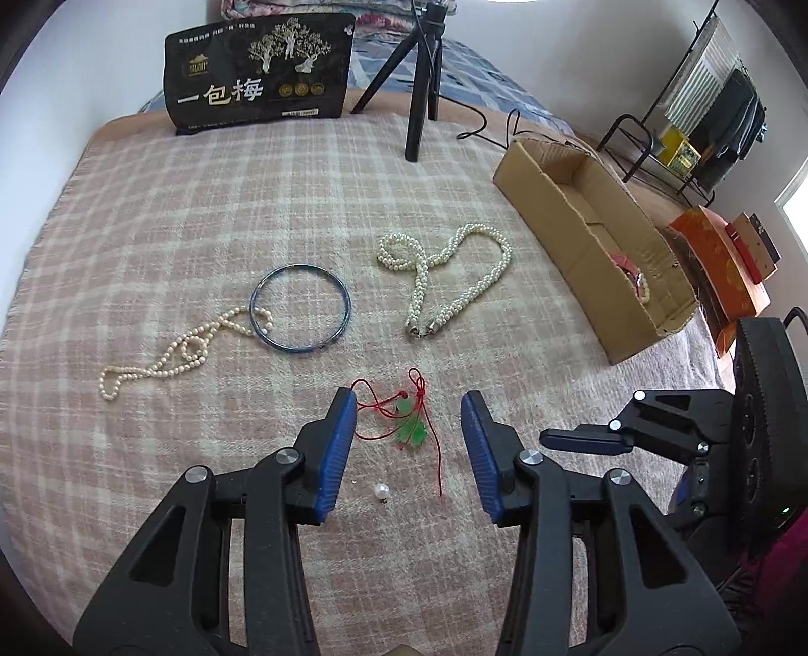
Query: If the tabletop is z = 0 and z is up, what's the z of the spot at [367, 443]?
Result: Its height is 0.000 m.
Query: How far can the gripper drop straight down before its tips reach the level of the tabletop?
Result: The drop is 0.057 m.
